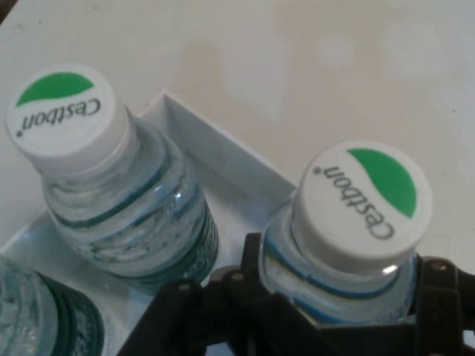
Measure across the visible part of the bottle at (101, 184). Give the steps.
True size ≈ 5.5 cm
Opposite edges: (49, 211), (176, 147)
Size in the image = sqrt((176 - 49)^2 + (211 - 147)^2) = 142 px
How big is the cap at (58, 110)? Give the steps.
True size ≈ 3.4 cm
Opposite edges: (31, 77), (106, 167)
Size in the image = sqrt((106 - 31)^2 + (167 - 77)^2) = 117 px
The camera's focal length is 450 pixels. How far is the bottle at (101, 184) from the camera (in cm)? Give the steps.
Depth = focal length * true size / size in the image = 450 * 5.5 / 142 = 17.4 cm
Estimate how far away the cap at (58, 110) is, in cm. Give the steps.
Depth = focal length * true size / size in the image = 450 * 3.4 / 117 = 13.1 cm
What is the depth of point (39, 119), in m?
0.129
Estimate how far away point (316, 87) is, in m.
0.360
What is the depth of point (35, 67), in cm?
38.6
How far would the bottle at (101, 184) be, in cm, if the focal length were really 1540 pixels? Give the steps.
Depth = focal length * true size / size in the image = 1540 * 5.5 / 142 = 59.6 cm
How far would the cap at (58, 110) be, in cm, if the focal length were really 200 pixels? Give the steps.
Depth = focal length * true size / size in the image = 200 * 3.4 / 117 = 5.8 cm
